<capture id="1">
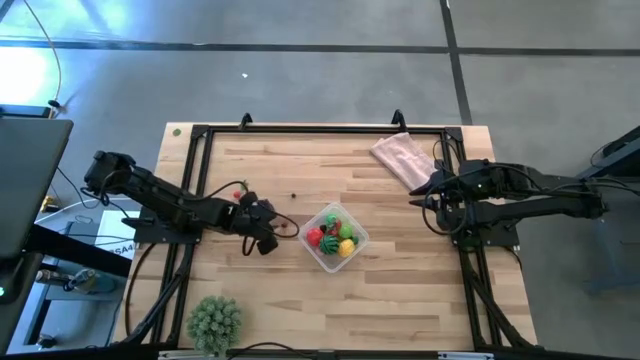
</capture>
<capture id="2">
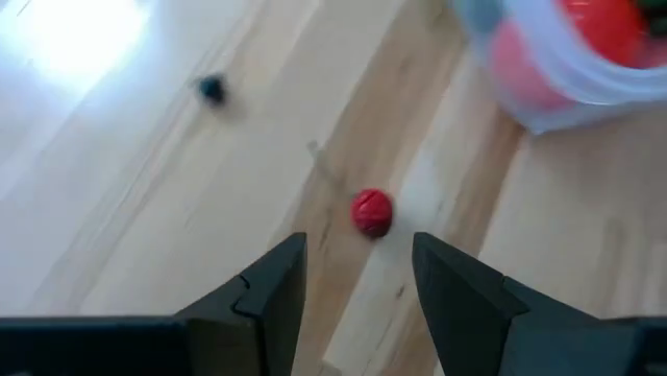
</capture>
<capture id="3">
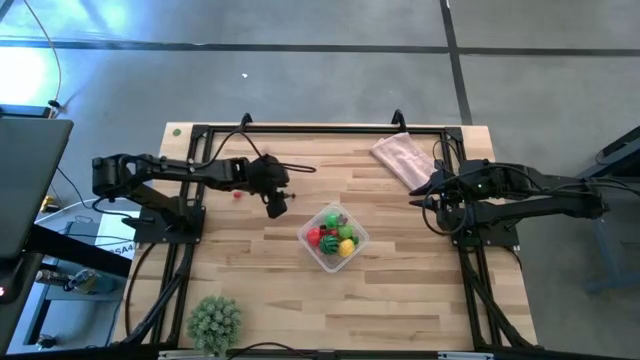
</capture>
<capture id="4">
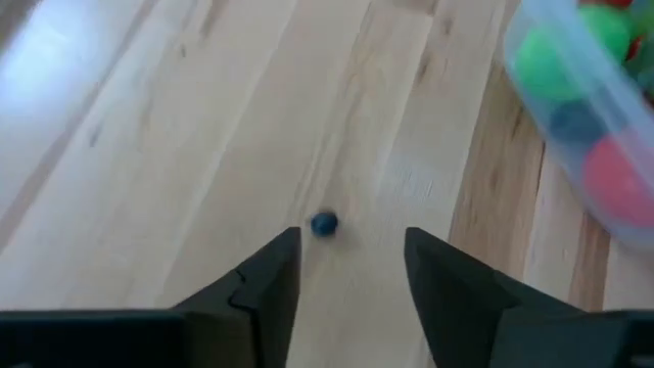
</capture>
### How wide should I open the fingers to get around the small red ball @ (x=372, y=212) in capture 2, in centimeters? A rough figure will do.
The span of the small red ball @ (x=372, y=212) in capture 2 from edge to edge is 2 cm.

